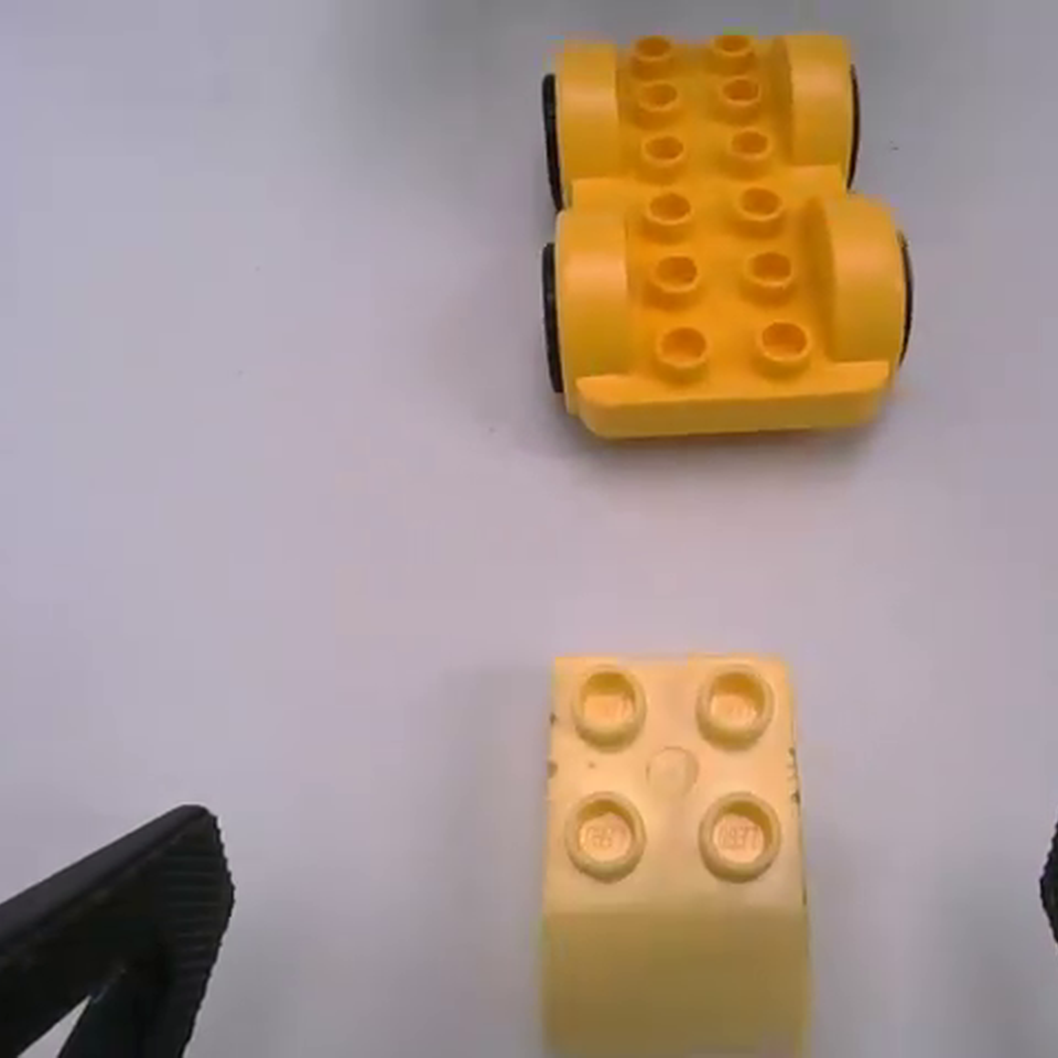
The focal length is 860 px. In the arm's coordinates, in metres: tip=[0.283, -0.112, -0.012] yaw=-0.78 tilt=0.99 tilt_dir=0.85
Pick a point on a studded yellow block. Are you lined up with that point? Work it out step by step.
Studded yellow block: at (673, 860)
Going straight down, the gripper lands at: (645, 860)
Offset right in the image ≈ 0.003 m
Offset up in the image ≈ 0.000 m
Image right, in the arm's axes = (cos(yaw), sin(yaw)) = (cos(-0.78), sin(-0.78)) = (0.711, -0.703)
Image up, in the arm's axes = (-sin(yaw), cos(yaw)) = (0.703, 0.711)
Move = offset right × image right + offset up × image up = 0.003 × (0.711, -0.703) + 0.000 × (0.703, 0.711) = (0.002, -0.002) m
New position = tip + move = (0.283, -0.112) + (0.002, -0.002) = (0.285, -0.114) m
Distance to move = √(0.002² + (-0.002)²) = 0.003 m
Lined up (within 0.02 m)? 0.003 < 0.02, so yes
